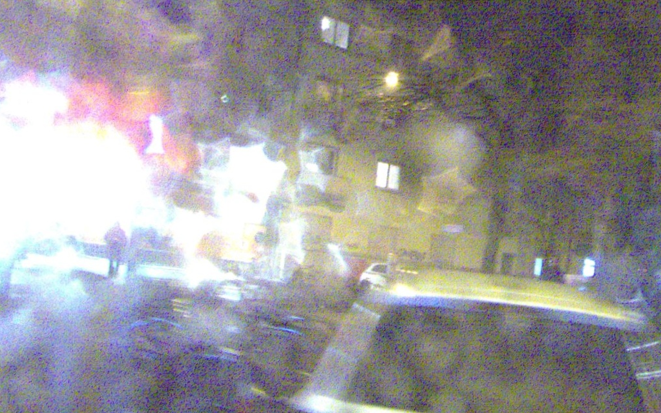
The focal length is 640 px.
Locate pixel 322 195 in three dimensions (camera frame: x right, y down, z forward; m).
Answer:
(-0.31, -0.50, 32.21)

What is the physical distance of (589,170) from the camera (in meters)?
6.39

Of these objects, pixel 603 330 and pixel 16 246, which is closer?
pixel 603 330

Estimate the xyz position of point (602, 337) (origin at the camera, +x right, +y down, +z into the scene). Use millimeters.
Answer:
(1032, 473, 2267)

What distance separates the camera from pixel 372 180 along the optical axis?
1353 inches

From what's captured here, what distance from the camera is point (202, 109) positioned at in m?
3.21

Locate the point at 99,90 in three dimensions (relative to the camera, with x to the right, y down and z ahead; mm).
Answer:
(-9390, -4495, 29268)

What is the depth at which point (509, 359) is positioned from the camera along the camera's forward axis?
8.56ft

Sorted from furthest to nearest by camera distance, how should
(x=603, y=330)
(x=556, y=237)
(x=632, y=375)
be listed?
(x=556, y=237), (x=632, y=375), (x=603, y=330)

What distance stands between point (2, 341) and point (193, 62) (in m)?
5.95

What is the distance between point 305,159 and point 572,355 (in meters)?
30.8

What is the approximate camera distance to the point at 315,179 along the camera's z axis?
105 feet

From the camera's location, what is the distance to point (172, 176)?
30.3 meters

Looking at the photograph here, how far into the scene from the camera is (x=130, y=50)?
2974 millimetres

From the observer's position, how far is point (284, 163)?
106 ft

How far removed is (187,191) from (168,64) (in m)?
26.3

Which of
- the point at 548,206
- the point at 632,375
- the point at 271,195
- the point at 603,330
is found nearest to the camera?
the point at 603,330

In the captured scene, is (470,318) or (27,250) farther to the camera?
(27,250)

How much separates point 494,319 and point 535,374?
1.06m

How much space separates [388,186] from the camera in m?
35.0

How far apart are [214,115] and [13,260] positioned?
948 centimetres

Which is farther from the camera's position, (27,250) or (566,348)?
(27,250)

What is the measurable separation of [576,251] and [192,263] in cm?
2670
